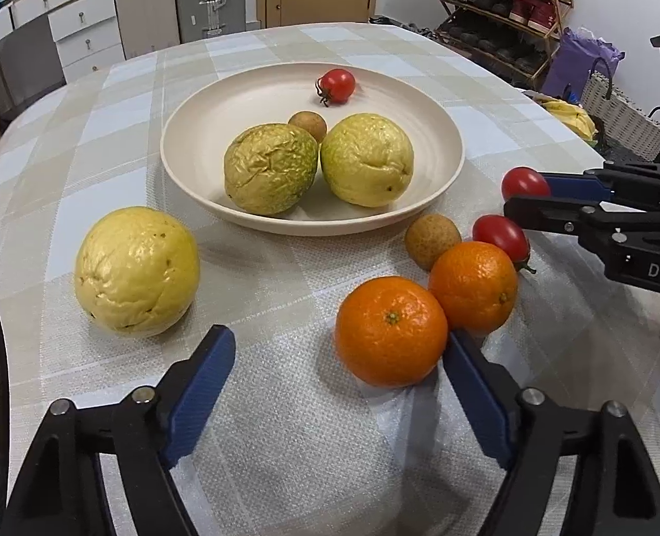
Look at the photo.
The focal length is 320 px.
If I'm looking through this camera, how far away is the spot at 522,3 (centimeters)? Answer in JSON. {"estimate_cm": 99.8}
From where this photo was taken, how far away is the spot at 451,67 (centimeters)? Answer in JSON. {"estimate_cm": 40.7}
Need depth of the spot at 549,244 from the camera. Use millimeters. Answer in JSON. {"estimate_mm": 202}
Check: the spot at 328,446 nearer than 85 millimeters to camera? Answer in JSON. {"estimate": false}
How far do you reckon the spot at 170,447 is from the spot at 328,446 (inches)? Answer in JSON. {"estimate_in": 3.4}
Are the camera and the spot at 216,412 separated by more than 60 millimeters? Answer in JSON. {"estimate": true}
